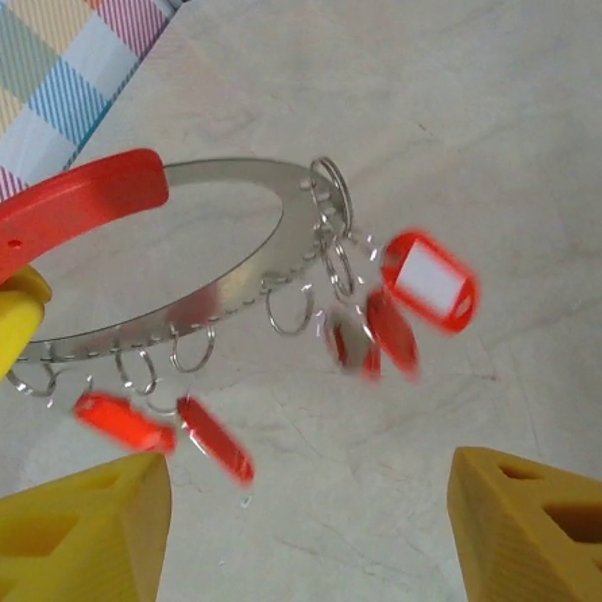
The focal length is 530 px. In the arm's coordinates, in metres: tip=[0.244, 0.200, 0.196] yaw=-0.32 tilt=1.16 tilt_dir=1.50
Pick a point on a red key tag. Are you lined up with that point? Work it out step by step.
Red key tag: at (423, 274)
Going straight down, the gripper lands at: (527, 588)
Offset right in the image ≈ 0.015 m (measured parallel to the ground, though from here the point appears left of the landing spot)
Offset up in the image ≈ 0.068 m
Image right, in the arm's axes = (cos(yaw), sin(yaw)) = (cos(-0.32), sin(-0.32)) = (0.949, -0.315)
Image up, in the arm's axes = (-sin(yaw), cos(yaw)) = (0.315, 0.949)
Move = offset right * image right + offset up * image up = 0.015 * (0.949, -0.315) + 0.068 * (0.315, 0.949) = (0.036, 0.060) m
Goal = tip + move = (0.244, 0.200) + (0.036, 0.060) = (0.280, 0.260) m
Distance to move = sqrt(0.036^2 + 0.060^2) = 0.070 m
Lined up (within 0.02 m)? 0.070 >= 0.02, so no
